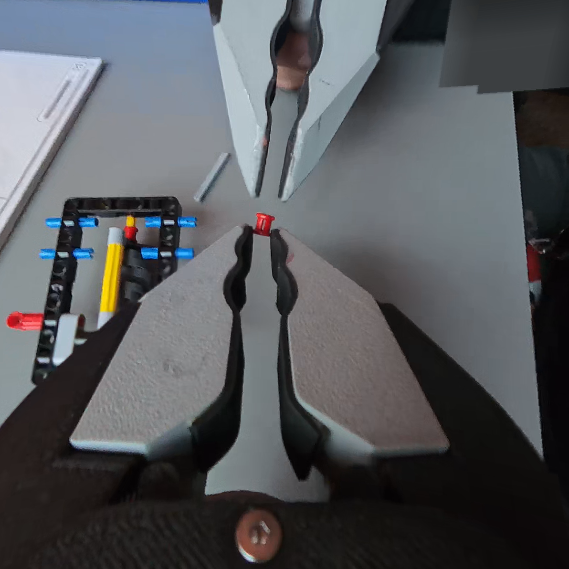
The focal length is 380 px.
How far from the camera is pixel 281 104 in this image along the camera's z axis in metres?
0.26

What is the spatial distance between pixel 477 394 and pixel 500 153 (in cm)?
21.3

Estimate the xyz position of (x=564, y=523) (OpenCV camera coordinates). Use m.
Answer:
(0.039, 0.034, 0.059)

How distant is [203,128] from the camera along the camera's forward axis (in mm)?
248

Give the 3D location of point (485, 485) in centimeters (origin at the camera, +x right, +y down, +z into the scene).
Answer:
(3.0, 3.1, 6.2)

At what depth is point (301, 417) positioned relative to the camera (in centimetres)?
7.1

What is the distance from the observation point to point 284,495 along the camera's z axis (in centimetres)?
16.3

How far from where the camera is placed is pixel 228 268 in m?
0.11

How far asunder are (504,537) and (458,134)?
0.792 ft

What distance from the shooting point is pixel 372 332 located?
0.291 ft

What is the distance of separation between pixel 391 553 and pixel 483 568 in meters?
0.01

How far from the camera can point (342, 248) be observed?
0.21 meters

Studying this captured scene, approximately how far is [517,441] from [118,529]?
0.209 ft

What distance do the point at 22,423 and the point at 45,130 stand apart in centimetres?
24.6

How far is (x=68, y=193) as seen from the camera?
22.6cm

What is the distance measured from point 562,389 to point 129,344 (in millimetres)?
262

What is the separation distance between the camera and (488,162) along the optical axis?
0.24 metres

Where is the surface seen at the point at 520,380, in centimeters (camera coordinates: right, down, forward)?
(10.5, 4.3, 18.3)
